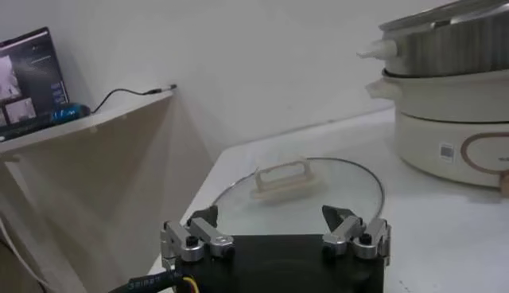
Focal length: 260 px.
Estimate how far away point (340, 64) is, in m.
0.68
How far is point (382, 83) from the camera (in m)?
0.39
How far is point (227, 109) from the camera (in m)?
0.76
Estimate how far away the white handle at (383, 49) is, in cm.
34.4
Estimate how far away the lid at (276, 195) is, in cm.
44.9
